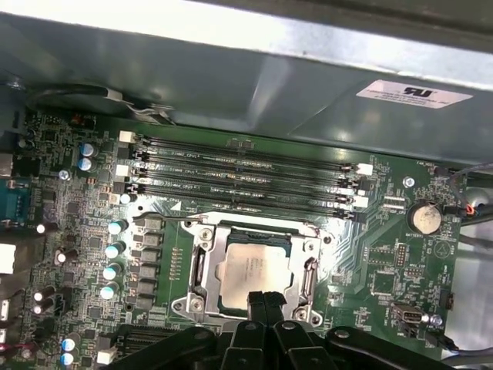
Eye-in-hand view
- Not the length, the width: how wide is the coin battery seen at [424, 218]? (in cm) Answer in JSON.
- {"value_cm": 2.3}
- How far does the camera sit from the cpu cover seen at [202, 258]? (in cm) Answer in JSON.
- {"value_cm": 19.8}
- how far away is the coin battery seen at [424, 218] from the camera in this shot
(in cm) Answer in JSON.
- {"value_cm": 20.6}
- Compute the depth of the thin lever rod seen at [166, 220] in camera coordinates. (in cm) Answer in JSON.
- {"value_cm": 20.0}
